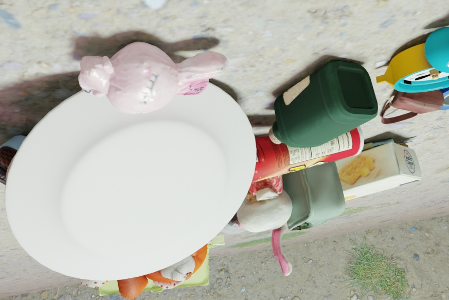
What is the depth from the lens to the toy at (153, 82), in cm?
37.4
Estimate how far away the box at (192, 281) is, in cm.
77.1
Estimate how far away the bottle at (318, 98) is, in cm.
50.0
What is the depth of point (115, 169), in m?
0.45
